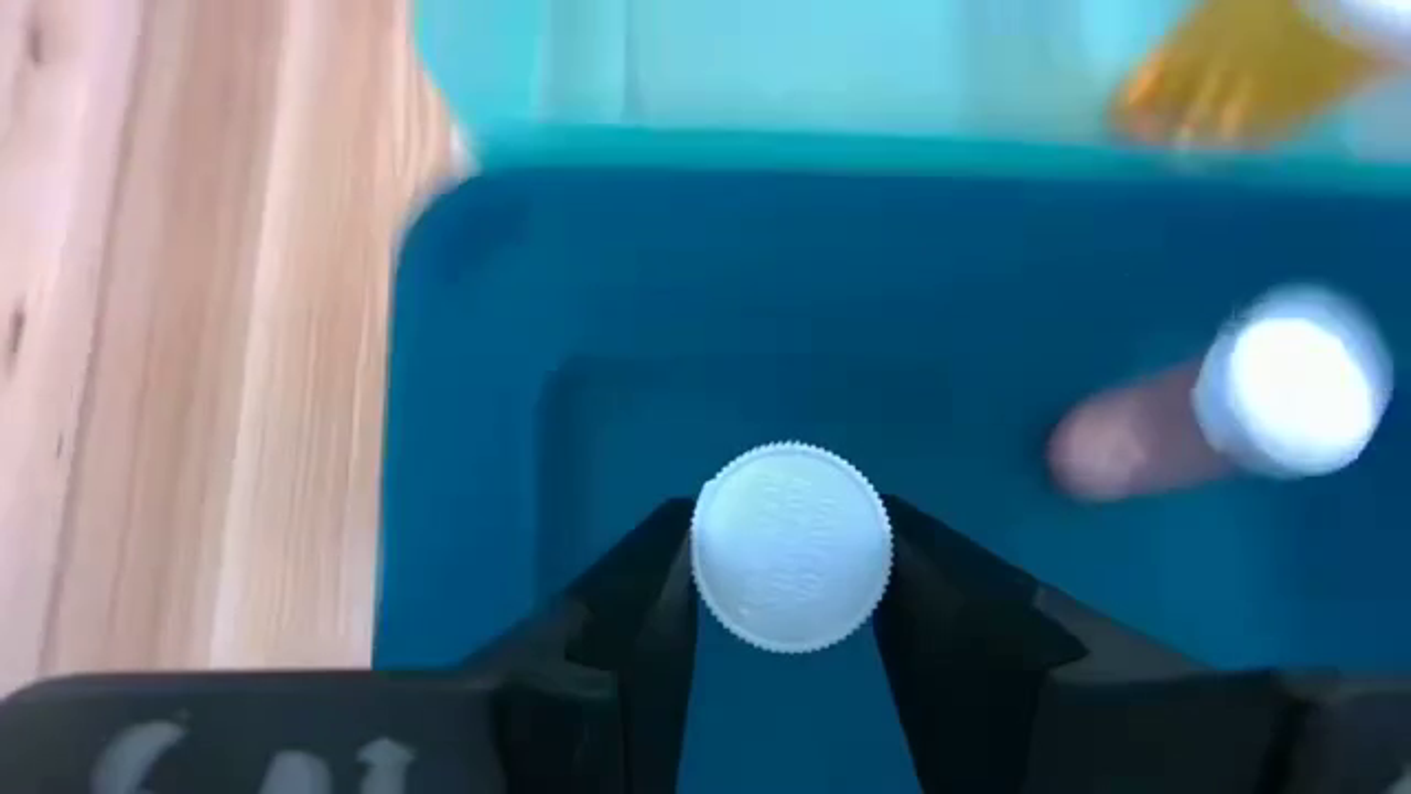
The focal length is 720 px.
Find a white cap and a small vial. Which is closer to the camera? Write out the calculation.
White cap: at (790, 530), depth ≈ 8.6 cm
Small vial: at (1266, 409), depth ≈ 11.4 cm
Depths: 8.6 < 11.4
Closer to the camera: white cap
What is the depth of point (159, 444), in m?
0.16
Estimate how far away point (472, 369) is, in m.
0.13
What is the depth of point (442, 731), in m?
0.04
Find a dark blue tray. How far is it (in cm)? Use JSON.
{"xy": [658, 318], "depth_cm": 16.3}
